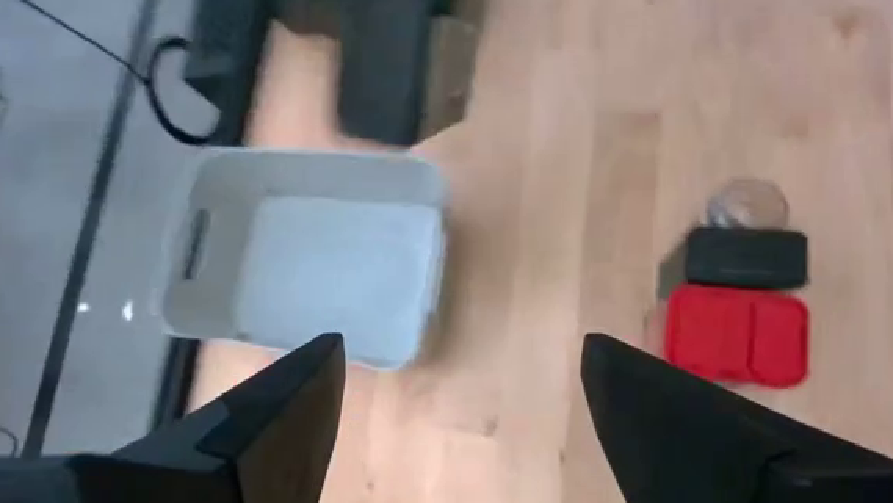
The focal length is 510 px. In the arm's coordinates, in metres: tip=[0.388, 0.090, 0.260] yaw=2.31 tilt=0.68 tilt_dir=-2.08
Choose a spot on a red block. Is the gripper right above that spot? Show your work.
Red block: at (737, 329)
Going straight down, the gripper lands at: (526, 404)
Gap right in the image ≈ 0.112 m
Gap up in the image ≈ 0.032 m
Image right, in the arm's axes = (cos(yaw), sin(yaw)) = (cos(2.31), sin(2.31)) = (-0.674, 0.739)
Image up, in the arm's axes = (-sin(yaw), cos(yaw)) = (-0.739, -0.674)
Move = gap right × image right + gap up × image up = 0.112 × (-0.674, 0.739) + 0.032 × (-0.739, -0.674) = (-0.099, 0.061) m
New position = tip + move = (0.388, 0.090) + (-0.099, 0.061) = (0.289, 0.151) m
Distance to move = √((-0.099)² + 0.061²) = 0.116 m
Lined up (within 0.02 m)? 0.116 ≥ 0.02, so no
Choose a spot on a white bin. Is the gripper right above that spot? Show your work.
White bin: at (309, 238)
Going straight down, the gripper lands at: (526, 404)
Gap right in the image ≈ -0.166 m
Gap up in the image ≈ 0.134 m
Image right, in the arm's axes = (cos(yaw), sin(yaw)) = (cos(2.31), sin(2.31)) = (-0.674, 0.739)
Image up, in the arm's axes = (-sin(yaw), cos(yaw)) = (-0.739, -0.674)
Move = gap right × image right + gap up × image up = -0.166 × (-0.674, 0.739) + 0.134 × (-0.739, -0.674) = (0.013, -0.213) m
New position = tip + move = (0.388, 0.090) + (0.013, -0.213) = (0.401, -0.123) m
Distance to move = √(0.013² + (-0.213)²) = 0.213 m
Lined up (within 0.02 m)? 0.213 ≥ 0.02, so no
